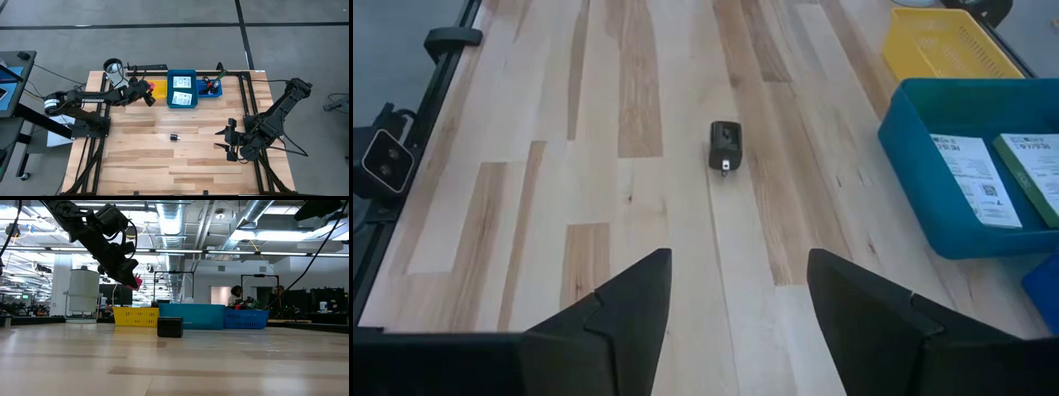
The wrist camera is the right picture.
Operator: Quick check: fingertips to the black plug at <726, 145>, along the approach axis, how far?
Robot: 247 mm
